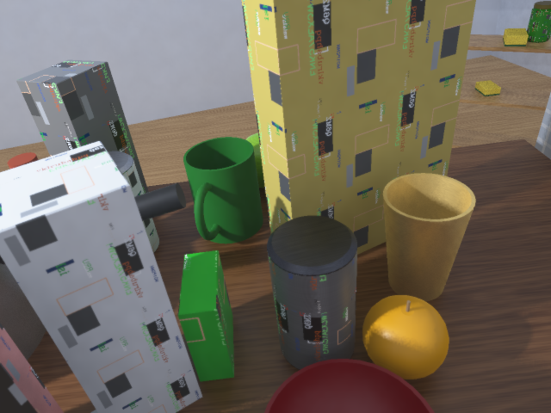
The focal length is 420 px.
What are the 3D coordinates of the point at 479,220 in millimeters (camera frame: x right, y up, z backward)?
(237, -16, -498)

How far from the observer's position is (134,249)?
0.245 metres

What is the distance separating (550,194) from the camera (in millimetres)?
526

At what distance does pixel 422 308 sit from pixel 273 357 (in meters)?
0.134

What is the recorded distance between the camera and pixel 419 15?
35.2 centimetres

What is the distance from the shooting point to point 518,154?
609mm

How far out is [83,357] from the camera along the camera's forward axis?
26.0cm

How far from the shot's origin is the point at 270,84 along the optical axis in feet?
1.102

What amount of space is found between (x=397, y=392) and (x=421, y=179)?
0.190 m

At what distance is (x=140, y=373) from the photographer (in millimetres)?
294

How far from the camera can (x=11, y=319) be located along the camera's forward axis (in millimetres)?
368

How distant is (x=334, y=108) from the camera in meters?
0.356

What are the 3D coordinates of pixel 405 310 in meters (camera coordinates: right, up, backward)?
(0.099, -0.079, -0.325)

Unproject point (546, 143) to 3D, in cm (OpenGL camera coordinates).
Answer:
(39.9, 9.3, -63.9)

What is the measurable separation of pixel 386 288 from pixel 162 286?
9.59 inches

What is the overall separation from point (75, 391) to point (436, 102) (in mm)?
424

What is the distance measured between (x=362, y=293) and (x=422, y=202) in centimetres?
10.6

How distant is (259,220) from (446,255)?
0.736 feet
